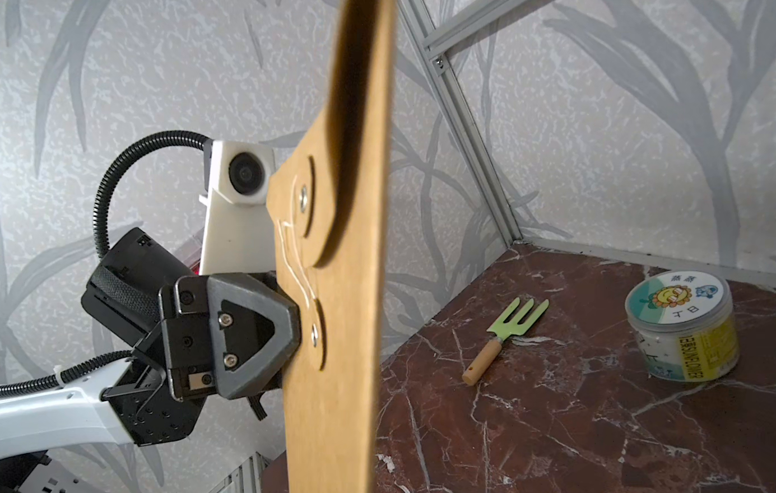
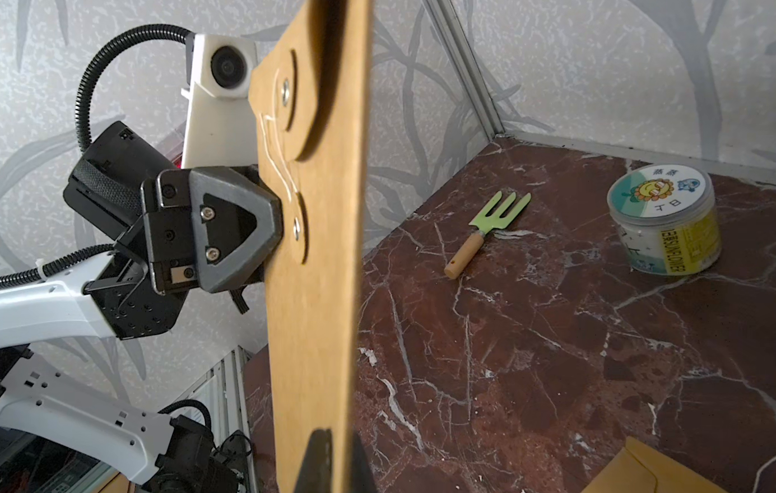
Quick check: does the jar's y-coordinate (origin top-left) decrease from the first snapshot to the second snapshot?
Yes
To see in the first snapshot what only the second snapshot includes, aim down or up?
Down
